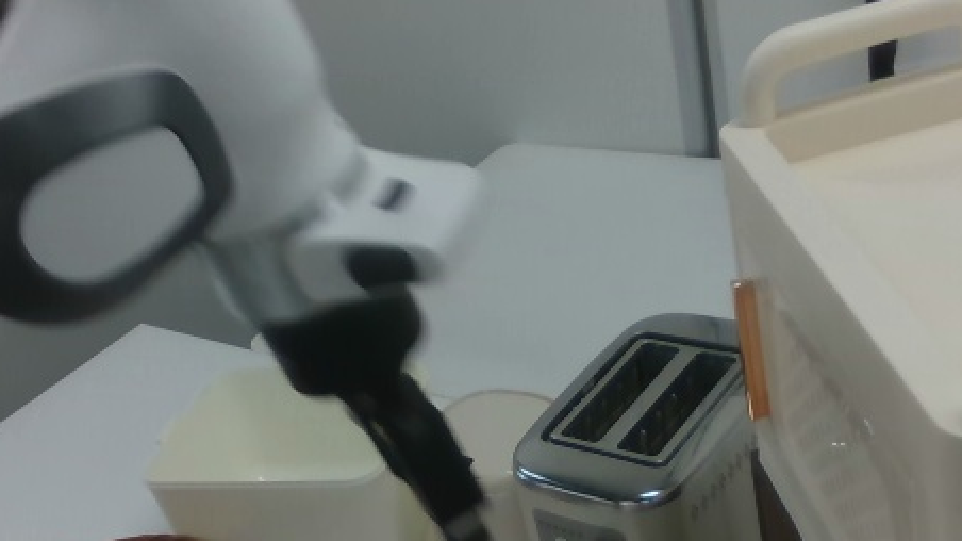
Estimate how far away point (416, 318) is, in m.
0.622
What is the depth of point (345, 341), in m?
0.595
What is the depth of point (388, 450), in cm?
63.8
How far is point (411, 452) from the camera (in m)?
0.598
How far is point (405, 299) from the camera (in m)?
0.614
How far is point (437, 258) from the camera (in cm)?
54.5
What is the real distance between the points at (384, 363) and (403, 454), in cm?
4.5
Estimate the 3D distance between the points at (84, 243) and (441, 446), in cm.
19.4
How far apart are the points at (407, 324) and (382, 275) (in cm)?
6.2
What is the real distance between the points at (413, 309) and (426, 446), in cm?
6.8
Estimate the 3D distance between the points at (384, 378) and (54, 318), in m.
0.162
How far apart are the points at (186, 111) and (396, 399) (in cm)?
18.0
